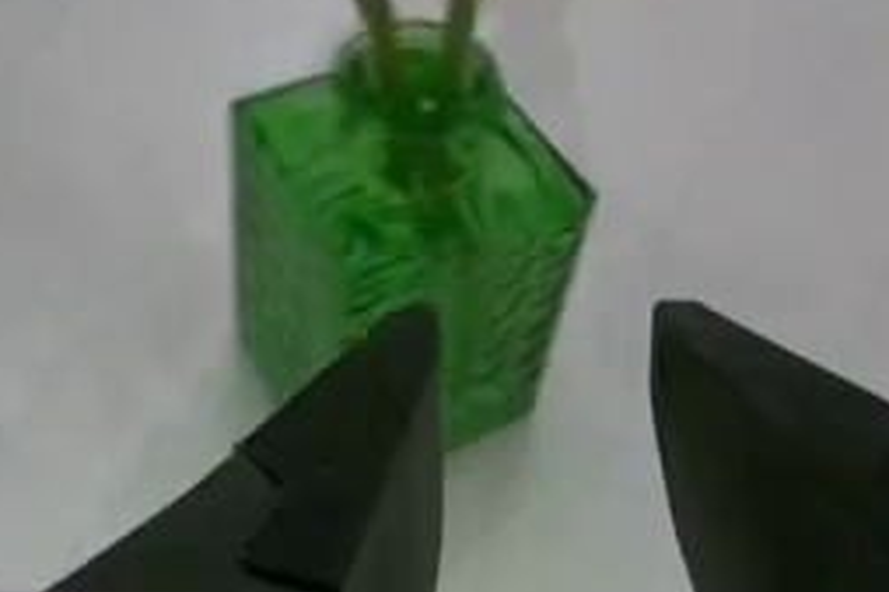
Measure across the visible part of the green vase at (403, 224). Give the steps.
Physical size ≈ 6.6 cm
Edges: (234, 176), (571, 273)
Size in pixels = sqrt((571 - 234)^2 + (273 - 176)^2) = 351 px
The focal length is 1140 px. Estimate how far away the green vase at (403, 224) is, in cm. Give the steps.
Depth = focal length * physical size / size in pixels = 1140 * 6.6 / 351 = 21.4 cm
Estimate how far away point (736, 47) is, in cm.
36.7
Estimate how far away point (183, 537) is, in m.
0.063
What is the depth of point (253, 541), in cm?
6.2
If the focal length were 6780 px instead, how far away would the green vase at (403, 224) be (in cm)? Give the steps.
Depth = focal length * physical size / size in pixels = 6780 * 6.6 / 351 = 127.5 cm
